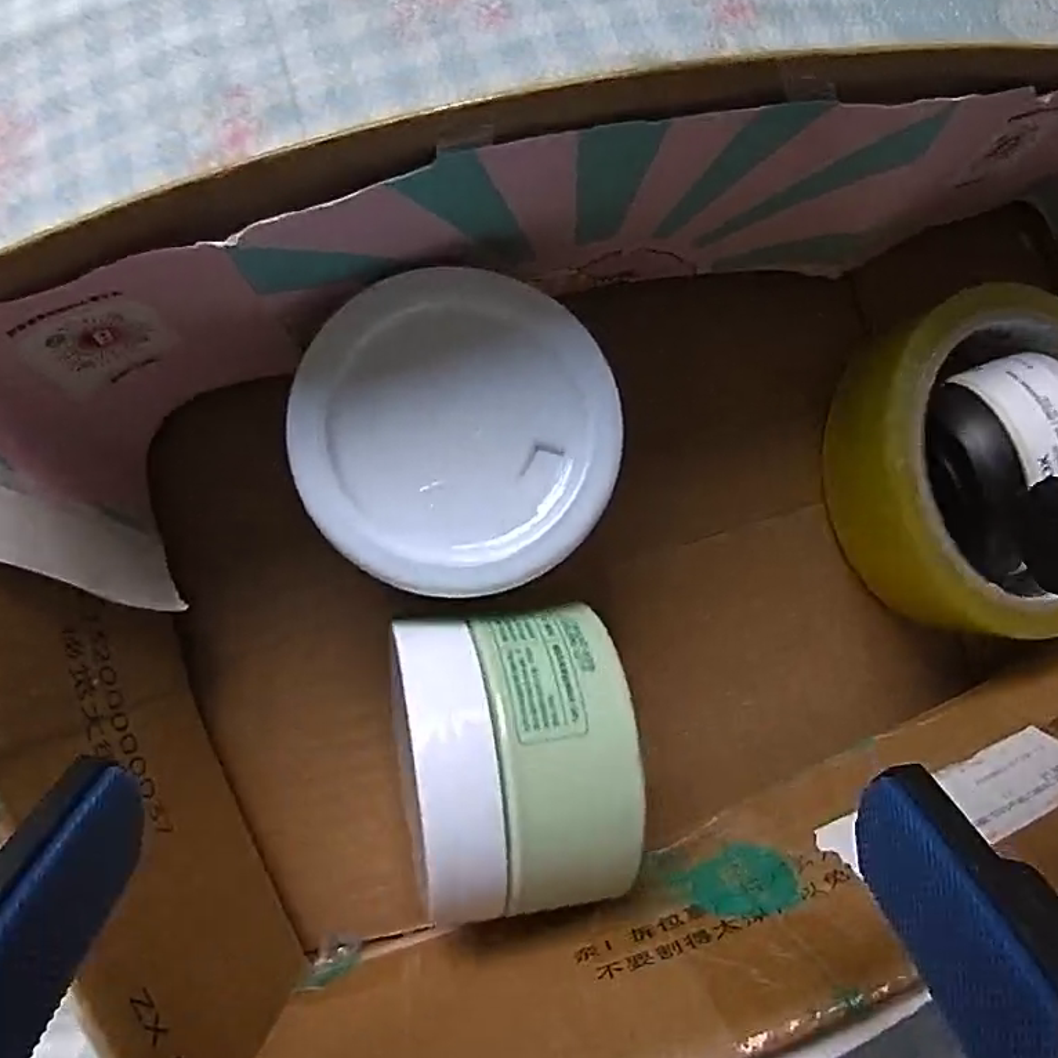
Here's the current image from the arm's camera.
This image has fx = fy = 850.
**Teleop here, how wide is the green cream jar at x=514, y=713 so I can set the jaws? A rough figure will do.**
That'd be about 0.04 m.

**Find the depth of the green cream jar at x=514, y=713. A rough figure will do.**
0.15 m or so.

**how far away is the cardboard box at x=276, y=1006 from the camera in this shot
A rough figure will do.**
About 0.17 m.

**What's the depth to the printed label at x=1028, y=775? A rough figure will do.**
Somewhere near 0.16 m.

